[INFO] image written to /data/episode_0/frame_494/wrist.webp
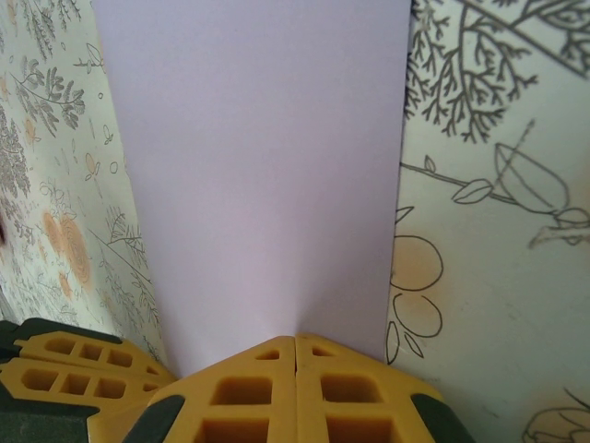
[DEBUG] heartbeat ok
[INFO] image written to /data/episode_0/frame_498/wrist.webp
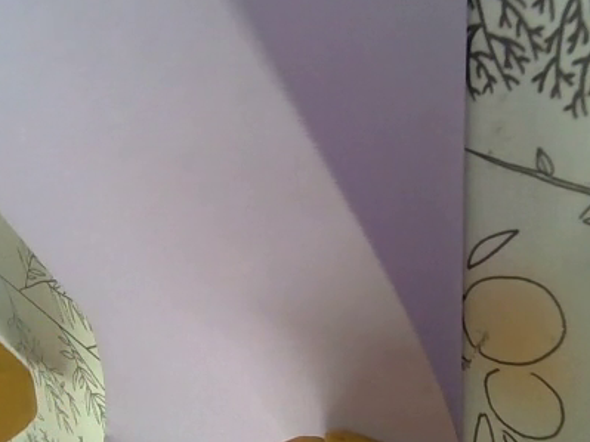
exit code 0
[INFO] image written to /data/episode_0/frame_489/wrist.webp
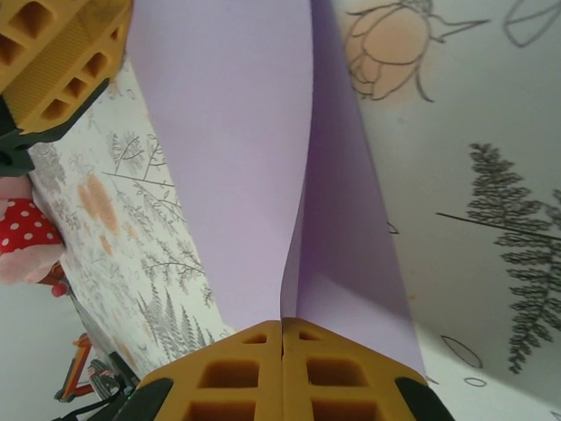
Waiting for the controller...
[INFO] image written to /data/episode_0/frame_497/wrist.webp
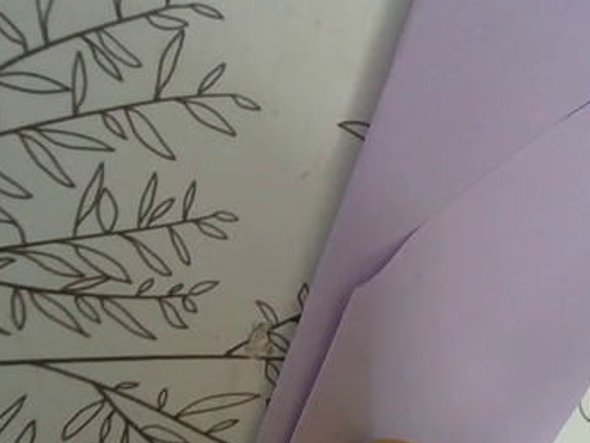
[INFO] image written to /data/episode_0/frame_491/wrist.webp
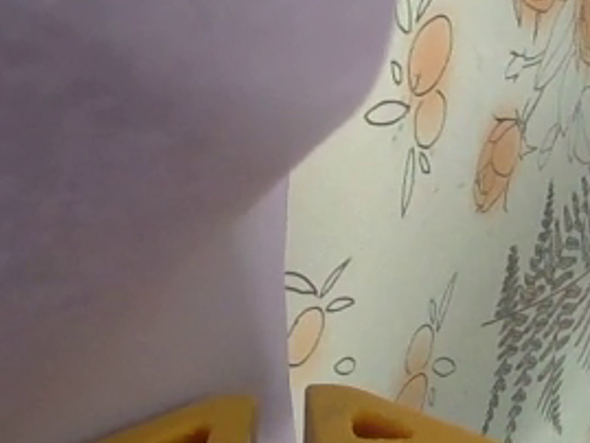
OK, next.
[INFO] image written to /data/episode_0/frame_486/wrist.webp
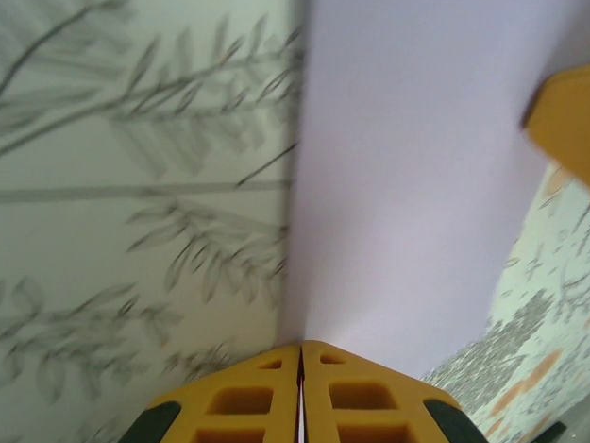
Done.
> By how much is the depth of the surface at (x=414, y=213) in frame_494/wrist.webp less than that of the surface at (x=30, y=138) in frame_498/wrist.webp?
7.7 centimetres
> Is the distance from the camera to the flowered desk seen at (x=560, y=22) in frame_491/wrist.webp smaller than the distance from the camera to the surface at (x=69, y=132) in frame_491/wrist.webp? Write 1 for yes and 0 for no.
0
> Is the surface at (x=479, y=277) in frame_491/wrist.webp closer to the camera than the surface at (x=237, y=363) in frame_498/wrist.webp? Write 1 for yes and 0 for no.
0
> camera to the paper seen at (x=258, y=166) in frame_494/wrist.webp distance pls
about 8.7 centimetres
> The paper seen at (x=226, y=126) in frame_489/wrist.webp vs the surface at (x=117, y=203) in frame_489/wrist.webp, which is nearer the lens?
the paper seen at (x=226, y=126) in frame_489/wrist.webp
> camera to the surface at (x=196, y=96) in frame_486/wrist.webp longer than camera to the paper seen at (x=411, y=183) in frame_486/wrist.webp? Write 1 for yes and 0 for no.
0
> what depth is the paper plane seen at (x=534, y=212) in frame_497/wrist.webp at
about 9.6 centimetres
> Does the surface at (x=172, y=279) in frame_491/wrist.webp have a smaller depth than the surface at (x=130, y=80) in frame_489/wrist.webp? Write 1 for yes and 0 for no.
1
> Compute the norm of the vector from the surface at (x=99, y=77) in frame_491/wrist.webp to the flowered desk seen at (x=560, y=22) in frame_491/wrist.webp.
about 11.3 centimetres
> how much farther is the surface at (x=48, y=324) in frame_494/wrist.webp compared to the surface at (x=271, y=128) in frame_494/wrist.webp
about 7.4 centimetres
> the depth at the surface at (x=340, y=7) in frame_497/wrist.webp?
about 7.7 centimetres
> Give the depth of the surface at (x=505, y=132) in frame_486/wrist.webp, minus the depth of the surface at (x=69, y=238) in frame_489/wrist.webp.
-31.8 centimetres
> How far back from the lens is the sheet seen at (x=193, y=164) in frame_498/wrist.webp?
about 9.7 centimetres
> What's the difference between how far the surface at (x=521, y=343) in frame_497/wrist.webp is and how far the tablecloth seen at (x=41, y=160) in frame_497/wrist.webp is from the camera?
about 3.4 centimetres
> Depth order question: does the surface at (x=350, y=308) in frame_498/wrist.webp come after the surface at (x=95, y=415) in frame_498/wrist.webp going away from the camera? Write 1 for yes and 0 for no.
0
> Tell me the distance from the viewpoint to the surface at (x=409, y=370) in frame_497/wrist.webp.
about 9.3 centimetres
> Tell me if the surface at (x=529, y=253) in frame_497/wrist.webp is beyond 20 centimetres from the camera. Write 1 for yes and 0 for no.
0
